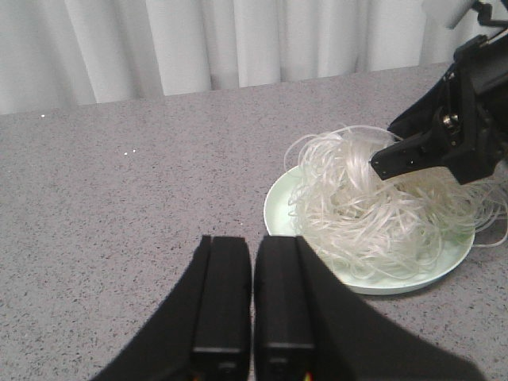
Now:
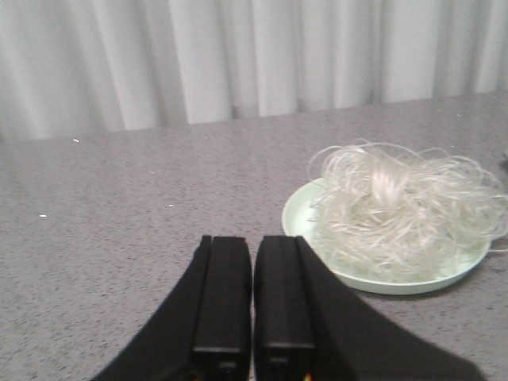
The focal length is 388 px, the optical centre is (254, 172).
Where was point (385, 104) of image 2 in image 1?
[371, 72]
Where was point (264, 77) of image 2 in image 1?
[243, 44]
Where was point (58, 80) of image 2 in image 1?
[18, 50]
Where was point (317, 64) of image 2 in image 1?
[299, 29]
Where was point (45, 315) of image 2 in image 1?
[15, 324]
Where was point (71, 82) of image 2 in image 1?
[33, 52]
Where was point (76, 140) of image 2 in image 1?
[43, 116]
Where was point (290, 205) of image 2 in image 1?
[271, 195]
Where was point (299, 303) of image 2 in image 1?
on the gripper
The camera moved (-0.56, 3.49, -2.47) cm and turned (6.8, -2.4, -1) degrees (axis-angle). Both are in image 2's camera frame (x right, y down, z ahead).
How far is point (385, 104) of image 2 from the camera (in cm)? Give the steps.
In image 1: (371, 72)
Lens distortion: small
Corrected for the turn = (371, 72) rotated by (-6.8, 2.4, 1) degrees = (387, 121)
Disparity in y = 121 - 104 = 17 px
Pixels from centre = 121 - 172 = -51 px
Depth = (focal length * move down - pixels from centre * move ahead) / disparity = (388 * 3.49 - (-51) * (-2.47)) / 17 = (1354.12 - 125.97) / 17 = 1228.15 / 17 = 72.2 cm
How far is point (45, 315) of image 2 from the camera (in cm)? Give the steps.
In image 1: (15, 324)
Lens distortion: small
Corrected for the turn = (15, 324) rotated by (-6.8, 2.4, 1) degrees = (22, 371)
Disparity in y = 371 - 315 = 56 px
Pixels from centre = 371 - 172 = 199 px
Depth = (focal length * move down - pixels from centre * move ahead) / disparity = (388 * 3.49 - 199 * (-2.47)) / 56 = (1354.12 - (-491.53)) / 56 = 1845.65 / 56 = 33.0 cm
